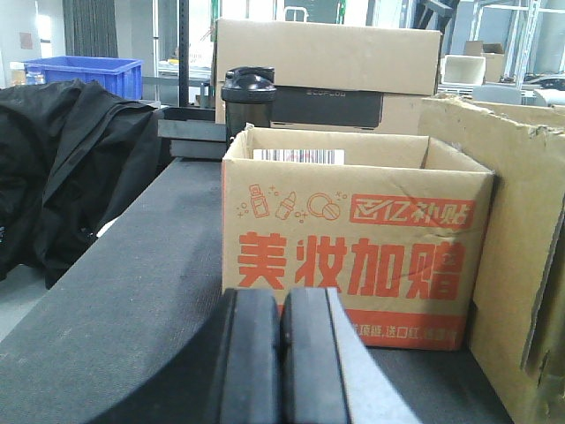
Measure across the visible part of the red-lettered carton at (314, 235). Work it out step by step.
Real size: about 20.0 cm
Edges: (223, 229), (480, 246)
Size in the image = sqrt((480 - 223)^2 + (246 - 229)^2) = 258 px
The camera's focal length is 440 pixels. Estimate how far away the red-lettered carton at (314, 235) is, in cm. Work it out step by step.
Distance from the camera = focal length * real size / size in the image = 440 * 20.0 / 258 = 34.1 cm
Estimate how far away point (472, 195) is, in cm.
32.4
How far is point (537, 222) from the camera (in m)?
0.275
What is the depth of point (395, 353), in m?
0.359
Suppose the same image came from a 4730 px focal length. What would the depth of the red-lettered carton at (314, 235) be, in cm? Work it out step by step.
Distance from the camera = focal length * real size / size in the image = 4730 * 20.0 / 258 = 366.7 cm
